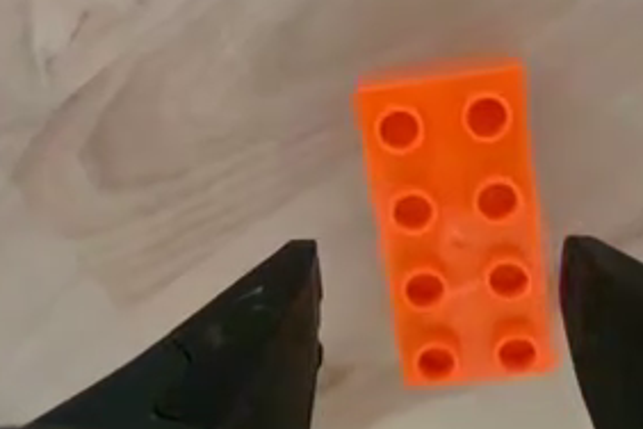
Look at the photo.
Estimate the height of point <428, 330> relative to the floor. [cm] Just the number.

4.5

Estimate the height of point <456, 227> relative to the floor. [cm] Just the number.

4.5

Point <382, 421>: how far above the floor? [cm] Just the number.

0.0

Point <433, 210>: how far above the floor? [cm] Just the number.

4.8

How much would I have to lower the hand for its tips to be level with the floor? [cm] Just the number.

5.7

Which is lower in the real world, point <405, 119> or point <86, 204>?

point <86, 204>

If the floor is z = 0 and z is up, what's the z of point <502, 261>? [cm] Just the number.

4.6

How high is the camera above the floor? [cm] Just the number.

15.8

